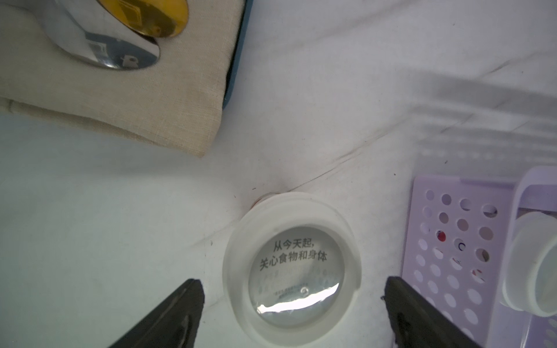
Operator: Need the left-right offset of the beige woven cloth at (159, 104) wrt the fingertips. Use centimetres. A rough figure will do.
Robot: left by 7 cm
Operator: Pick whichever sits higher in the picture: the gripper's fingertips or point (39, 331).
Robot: the gripper's fingertips
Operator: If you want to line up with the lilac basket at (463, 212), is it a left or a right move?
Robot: right
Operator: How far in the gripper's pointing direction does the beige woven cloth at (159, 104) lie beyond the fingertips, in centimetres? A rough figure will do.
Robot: 6 cm
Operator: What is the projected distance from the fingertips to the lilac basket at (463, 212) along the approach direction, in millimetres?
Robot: 60 mm
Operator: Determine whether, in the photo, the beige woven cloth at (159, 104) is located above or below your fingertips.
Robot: above
